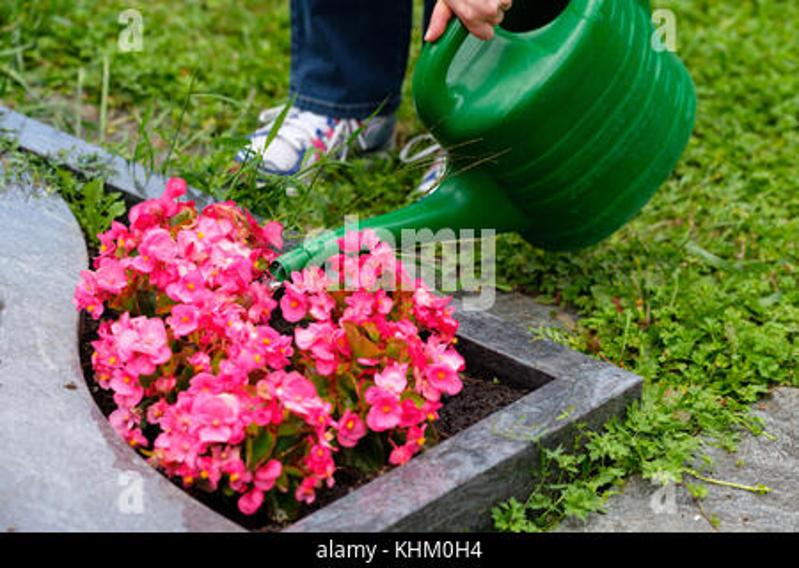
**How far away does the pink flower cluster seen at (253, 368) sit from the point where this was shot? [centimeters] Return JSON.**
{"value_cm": 133.4}

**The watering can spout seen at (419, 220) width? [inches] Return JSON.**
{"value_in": 1.9}

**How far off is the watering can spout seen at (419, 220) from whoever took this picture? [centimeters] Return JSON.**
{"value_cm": 163.4}

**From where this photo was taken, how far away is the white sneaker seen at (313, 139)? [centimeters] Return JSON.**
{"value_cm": 210.4}

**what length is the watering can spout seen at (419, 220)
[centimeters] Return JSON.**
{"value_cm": 29.5}

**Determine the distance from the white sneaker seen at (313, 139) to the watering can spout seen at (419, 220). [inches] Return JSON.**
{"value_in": 20.3}

